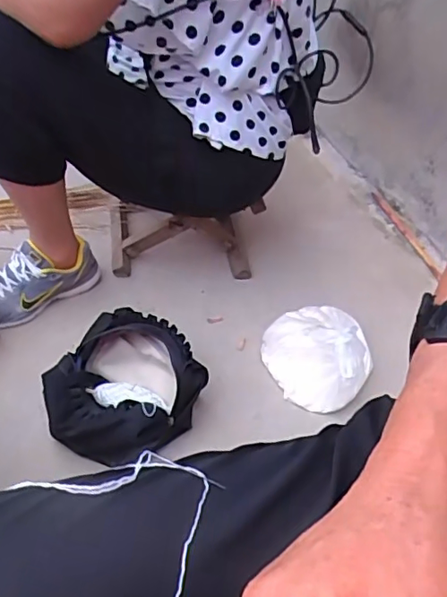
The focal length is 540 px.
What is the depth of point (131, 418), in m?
0.73
